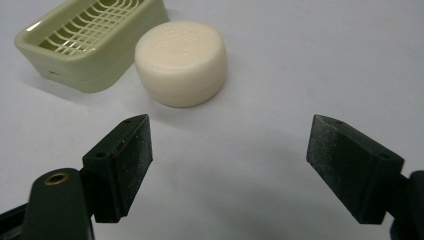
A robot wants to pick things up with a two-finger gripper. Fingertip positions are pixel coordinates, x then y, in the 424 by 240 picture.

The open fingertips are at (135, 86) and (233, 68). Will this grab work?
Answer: Yes

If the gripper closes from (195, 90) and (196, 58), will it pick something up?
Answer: No

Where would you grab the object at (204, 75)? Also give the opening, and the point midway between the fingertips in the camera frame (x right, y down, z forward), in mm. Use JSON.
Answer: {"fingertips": [[129, 86], [237, 62]], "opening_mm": 87, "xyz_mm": [-21, -36, 171]}

